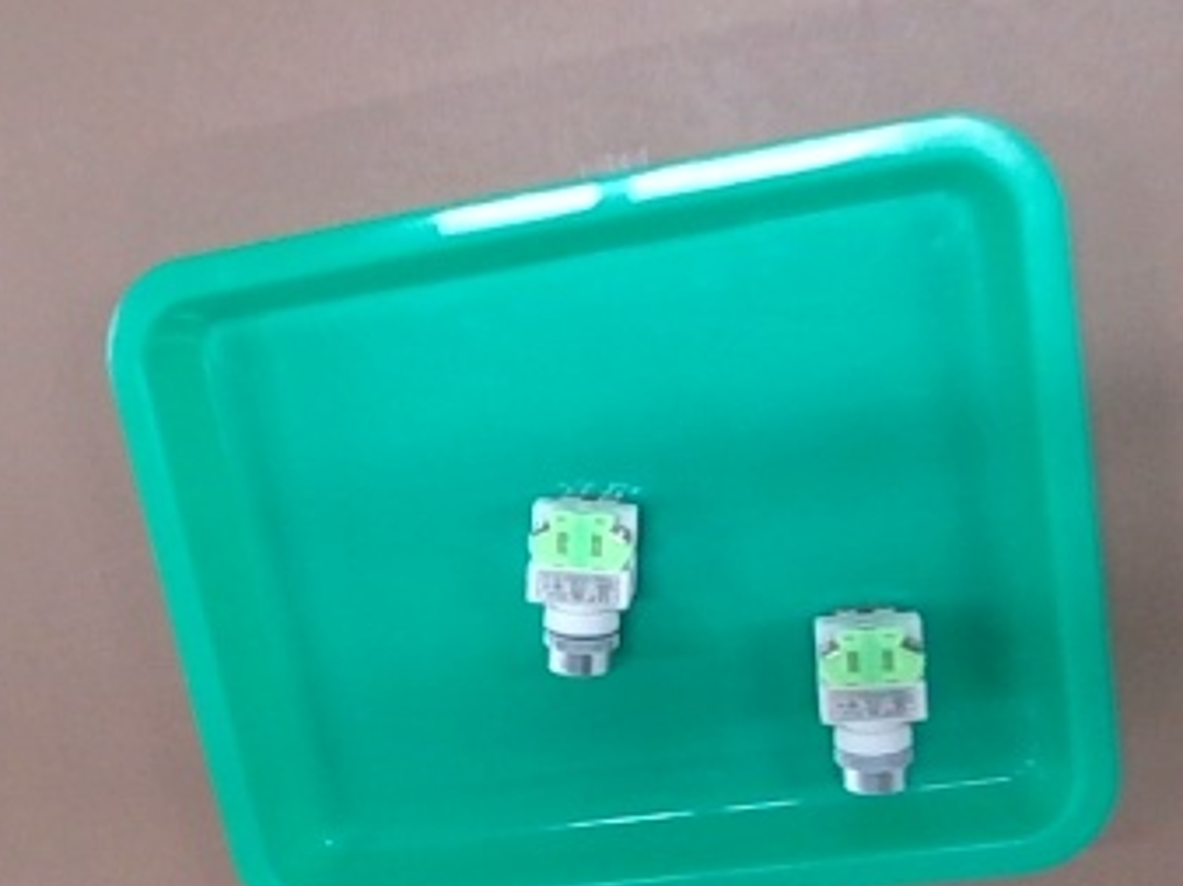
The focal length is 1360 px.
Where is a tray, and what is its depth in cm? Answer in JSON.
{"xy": [323, 719], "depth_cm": 54.7}
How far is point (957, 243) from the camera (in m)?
0.464
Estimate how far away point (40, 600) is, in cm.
55.4
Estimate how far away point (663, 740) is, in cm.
52.9
